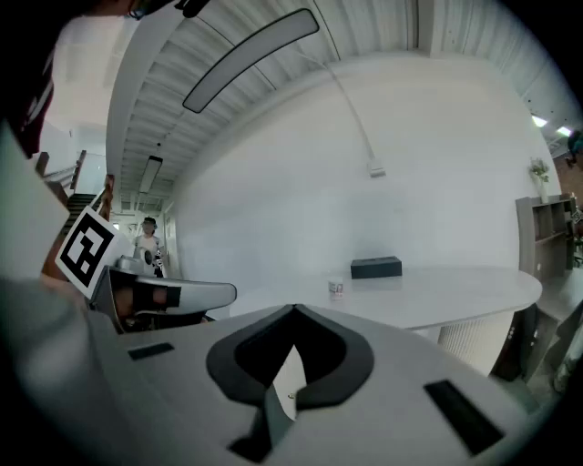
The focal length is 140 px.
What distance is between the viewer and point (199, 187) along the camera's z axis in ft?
4.93

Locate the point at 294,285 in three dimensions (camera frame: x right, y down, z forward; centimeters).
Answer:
(1.2, 26.8, 68.3)

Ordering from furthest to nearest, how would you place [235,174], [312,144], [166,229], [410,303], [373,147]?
[166,229], [235,174], [312,144], [373,147], [410,303]

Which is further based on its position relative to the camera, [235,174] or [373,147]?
[235,174]

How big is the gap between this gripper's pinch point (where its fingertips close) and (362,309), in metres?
0.37

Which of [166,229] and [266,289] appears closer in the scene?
[266,289]

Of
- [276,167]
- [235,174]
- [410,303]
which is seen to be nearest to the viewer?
[410,303]

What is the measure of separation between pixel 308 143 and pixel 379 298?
1000 mm

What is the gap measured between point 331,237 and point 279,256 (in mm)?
394

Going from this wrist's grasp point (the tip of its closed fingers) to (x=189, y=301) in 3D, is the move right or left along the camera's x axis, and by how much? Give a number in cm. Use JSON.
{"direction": "left", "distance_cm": 8.5}

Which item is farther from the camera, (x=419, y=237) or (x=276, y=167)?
(x=276, y=167)

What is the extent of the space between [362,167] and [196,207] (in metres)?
1.81

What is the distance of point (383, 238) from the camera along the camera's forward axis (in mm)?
679

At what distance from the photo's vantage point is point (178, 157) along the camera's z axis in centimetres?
153.9

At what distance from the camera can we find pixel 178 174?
6.121 feet

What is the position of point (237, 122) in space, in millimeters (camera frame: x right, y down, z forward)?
(-614, -1240, 1227)

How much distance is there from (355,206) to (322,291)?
1.676 ft

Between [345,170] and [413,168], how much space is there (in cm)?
40.0

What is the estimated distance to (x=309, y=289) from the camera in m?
0.59

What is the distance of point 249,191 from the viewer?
1.11 m

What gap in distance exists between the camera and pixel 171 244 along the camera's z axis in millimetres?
1958

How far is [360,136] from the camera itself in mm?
715

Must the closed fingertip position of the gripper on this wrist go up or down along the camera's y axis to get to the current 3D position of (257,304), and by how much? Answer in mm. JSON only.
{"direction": "down", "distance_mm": 232}

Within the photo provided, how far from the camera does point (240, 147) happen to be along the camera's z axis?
46.21 inches

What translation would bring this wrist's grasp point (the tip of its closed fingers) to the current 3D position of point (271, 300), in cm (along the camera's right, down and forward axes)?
(-7.7, 22.4, 42.2)

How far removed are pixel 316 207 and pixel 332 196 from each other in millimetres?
126

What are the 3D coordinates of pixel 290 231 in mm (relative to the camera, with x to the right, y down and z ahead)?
(-16, -12, 938)
